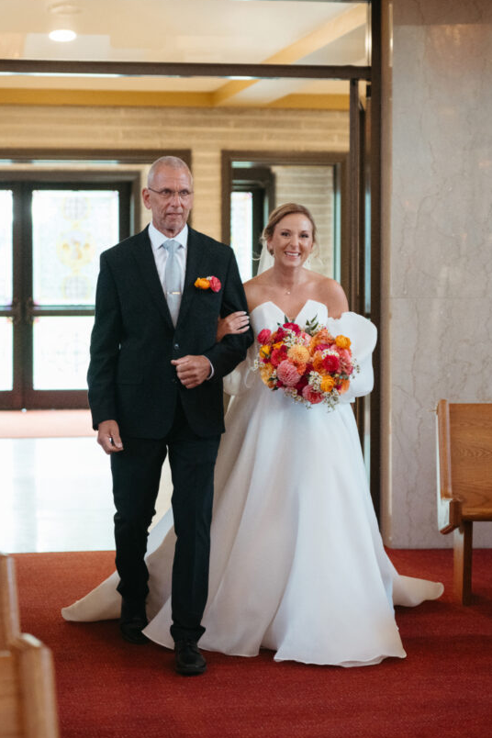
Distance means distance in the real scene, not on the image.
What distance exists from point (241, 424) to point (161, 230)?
99 centimetres

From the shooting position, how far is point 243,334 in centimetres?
445

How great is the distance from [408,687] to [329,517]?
78 centimetres

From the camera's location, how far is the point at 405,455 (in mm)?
6654

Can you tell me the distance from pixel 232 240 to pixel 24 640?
38.2ft

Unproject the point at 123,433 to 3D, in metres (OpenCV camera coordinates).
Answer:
(-0.51, 0.27, 4.37)

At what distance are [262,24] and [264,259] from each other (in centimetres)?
227

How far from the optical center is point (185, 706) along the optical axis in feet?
12.6

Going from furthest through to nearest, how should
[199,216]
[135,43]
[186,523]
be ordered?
[199,216] > [135,43] > [186,523]

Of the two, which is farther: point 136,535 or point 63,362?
point 63,362

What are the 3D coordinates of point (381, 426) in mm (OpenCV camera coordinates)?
(886, 375, 6888)

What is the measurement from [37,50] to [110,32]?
48cm

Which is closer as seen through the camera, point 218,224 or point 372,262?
point 372,262

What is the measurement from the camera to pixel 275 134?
1195cm

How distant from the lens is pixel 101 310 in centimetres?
437

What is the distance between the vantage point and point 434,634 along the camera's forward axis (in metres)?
4.74

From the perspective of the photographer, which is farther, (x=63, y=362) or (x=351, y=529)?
(x=63, y=362)

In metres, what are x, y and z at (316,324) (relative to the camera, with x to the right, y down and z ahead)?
(0.31, -0.20, 4.65)

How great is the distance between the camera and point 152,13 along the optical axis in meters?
6.67

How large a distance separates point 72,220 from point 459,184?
30.5 ft

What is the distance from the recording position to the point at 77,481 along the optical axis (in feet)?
30.8

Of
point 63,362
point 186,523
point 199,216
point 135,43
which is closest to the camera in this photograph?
point 186,523

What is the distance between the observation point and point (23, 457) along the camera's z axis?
10718 millimetres
